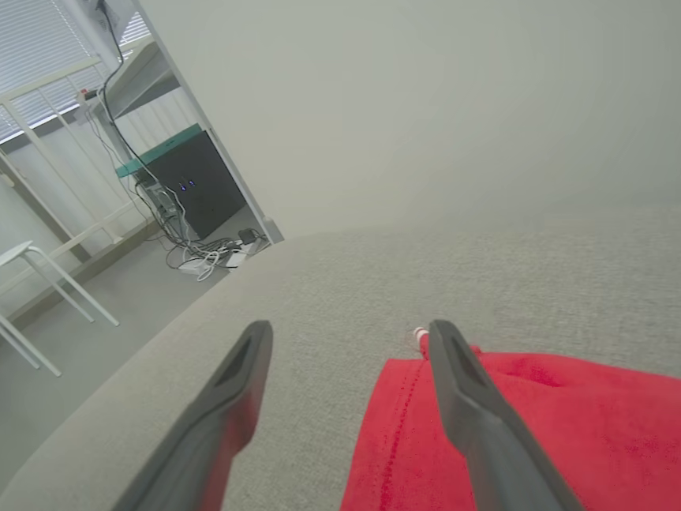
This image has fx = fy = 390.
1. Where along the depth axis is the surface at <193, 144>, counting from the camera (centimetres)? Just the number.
192.6
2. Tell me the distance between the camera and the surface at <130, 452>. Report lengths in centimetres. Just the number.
29.7
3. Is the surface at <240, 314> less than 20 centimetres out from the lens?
No
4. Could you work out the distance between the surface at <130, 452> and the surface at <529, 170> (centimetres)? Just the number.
64.0
